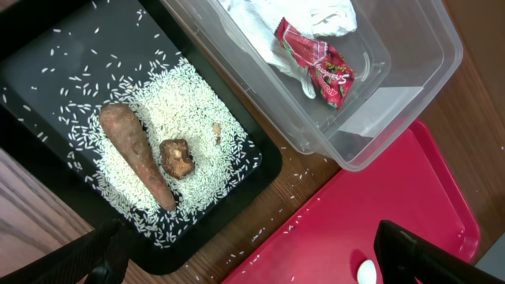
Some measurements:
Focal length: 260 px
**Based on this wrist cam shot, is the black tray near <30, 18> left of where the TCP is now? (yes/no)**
Yes

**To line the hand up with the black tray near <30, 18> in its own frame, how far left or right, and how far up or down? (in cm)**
The sideways and vertical offset from the gripper's axis to the black tray near <30, 18> is 19.4 centimeters to the left and 7.2 centimeters up.

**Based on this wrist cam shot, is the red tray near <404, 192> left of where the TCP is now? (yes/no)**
No

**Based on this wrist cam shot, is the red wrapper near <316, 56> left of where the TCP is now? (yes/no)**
No

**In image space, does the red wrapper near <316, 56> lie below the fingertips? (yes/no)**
No.

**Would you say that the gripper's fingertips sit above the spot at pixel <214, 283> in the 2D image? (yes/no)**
Yes.

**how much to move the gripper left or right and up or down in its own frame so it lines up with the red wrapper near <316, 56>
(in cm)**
It's 7.5 centimeters to the right and 3.2 centimeters up in the gripper's frame.

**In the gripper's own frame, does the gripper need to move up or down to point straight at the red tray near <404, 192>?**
To aim directly at the red tray near <404, 192>, the end effector must shift, in its own frame, down.

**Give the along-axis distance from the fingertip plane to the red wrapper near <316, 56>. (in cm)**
Something like 24.2 centimeters.

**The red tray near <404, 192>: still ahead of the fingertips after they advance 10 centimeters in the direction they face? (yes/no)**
Yes

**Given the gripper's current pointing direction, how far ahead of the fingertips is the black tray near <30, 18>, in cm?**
17.5 centimeters along the approach axis.

